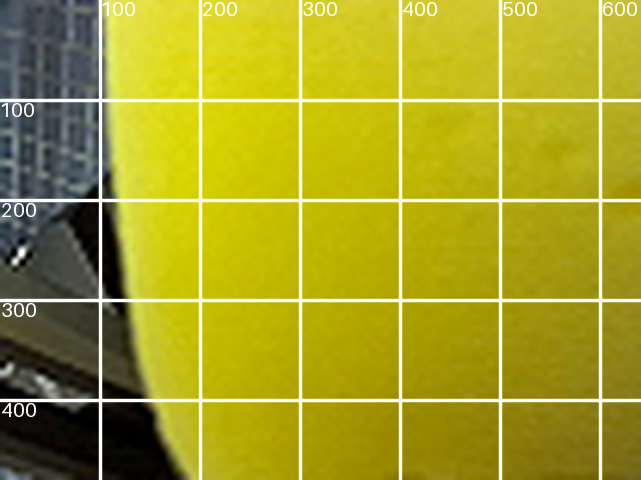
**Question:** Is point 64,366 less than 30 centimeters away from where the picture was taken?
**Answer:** Yes

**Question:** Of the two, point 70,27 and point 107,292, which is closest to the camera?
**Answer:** point 107,292

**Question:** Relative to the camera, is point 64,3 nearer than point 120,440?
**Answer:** No

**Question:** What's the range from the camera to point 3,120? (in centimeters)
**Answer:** 83.0

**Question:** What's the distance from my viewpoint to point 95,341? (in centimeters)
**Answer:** 23.9

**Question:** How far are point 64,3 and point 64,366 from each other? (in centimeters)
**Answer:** 68.1

